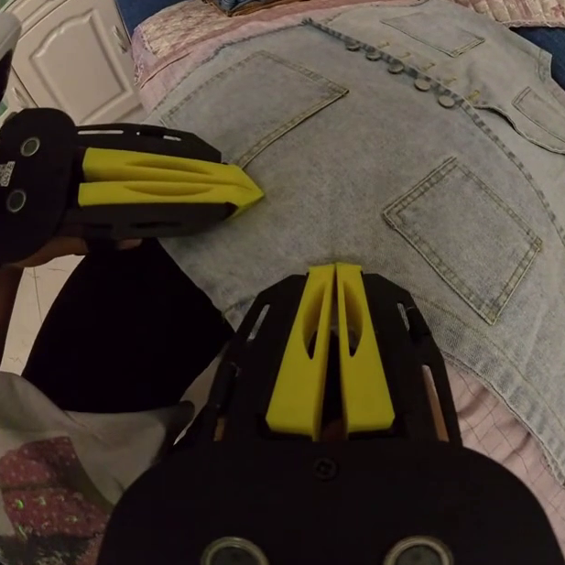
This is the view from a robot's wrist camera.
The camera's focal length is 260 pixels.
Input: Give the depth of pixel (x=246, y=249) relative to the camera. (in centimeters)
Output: 37.9 cm.
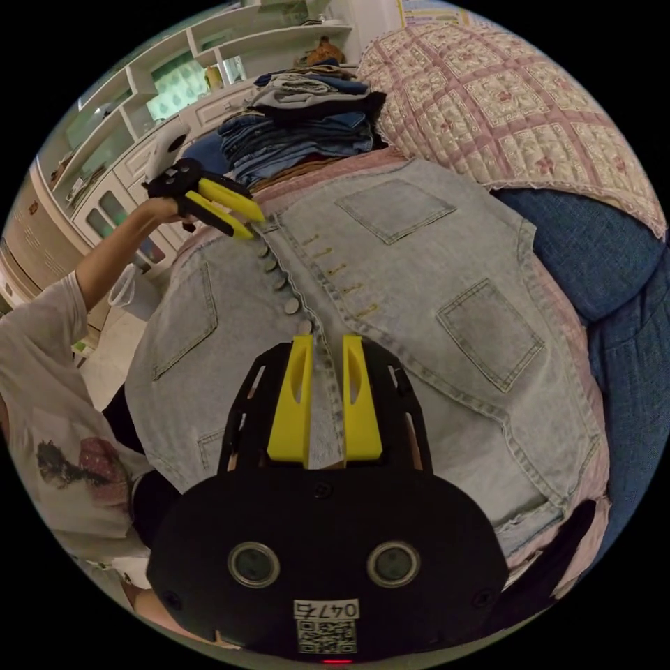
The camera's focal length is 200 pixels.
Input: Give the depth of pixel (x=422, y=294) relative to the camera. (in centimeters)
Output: 41.6 cm.
